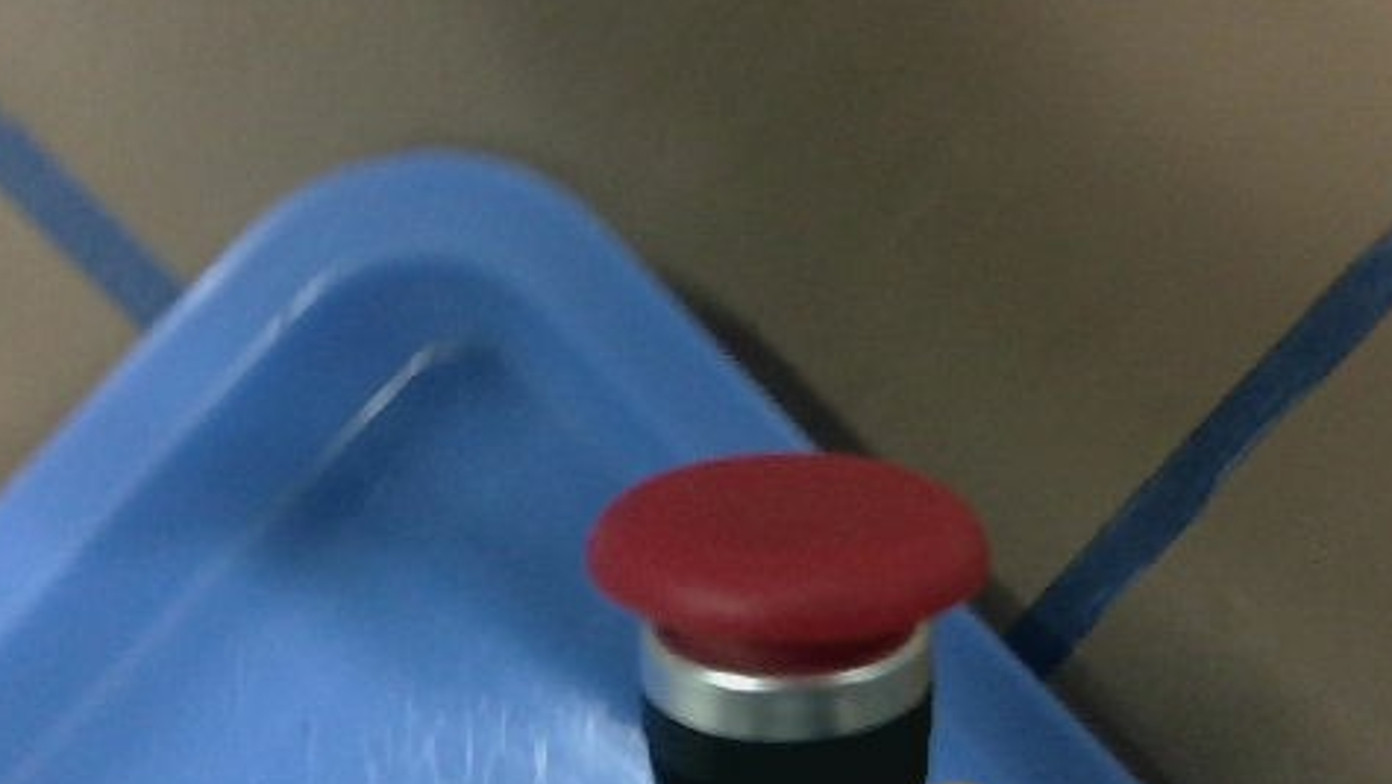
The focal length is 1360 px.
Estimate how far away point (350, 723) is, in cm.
22.8
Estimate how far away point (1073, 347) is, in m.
0.23
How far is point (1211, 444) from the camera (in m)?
0.23
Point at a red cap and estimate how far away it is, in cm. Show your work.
Pixel: (770, 565)
Edges: (595, 573), (985, 554)
Size in the image = √((985 − 595)² + (573 − 554)²) = 390 px
Physical size ≈ 3.8 cm
Distance from the camera = focal length × physical size ÷ size in the image = 1360 × 3.8 ÷ 390 = 13.3 cm
